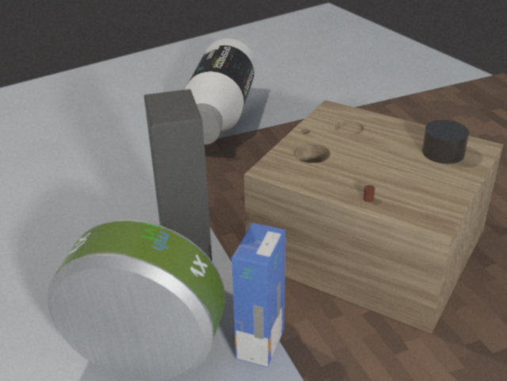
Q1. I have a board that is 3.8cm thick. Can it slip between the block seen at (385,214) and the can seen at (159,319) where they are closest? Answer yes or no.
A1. yes

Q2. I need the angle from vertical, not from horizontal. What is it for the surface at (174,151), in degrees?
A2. 0

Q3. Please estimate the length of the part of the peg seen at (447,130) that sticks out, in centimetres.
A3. 1.6

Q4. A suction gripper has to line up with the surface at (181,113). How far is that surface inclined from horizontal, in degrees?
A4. 0

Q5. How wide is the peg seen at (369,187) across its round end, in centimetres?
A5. 0.6

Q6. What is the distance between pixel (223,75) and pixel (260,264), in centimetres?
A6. 26.1

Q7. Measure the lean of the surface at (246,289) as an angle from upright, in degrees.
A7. 0

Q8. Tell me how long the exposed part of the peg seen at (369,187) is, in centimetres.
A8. 0.7

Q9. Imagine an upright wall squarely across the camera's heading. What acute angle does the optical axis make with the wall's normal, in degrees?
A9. 35

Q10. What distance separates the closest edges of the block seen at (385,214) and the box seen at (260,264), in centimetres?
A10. 4.0

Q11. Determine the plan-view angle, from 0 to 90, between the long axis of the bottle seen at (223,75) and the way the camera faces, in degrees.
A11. 10

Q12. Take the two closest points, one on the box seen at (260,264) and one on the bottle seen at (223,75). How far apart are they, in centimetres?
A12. 18.1

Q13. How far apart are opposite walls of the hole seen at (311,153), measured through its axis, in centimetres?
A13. 2.3

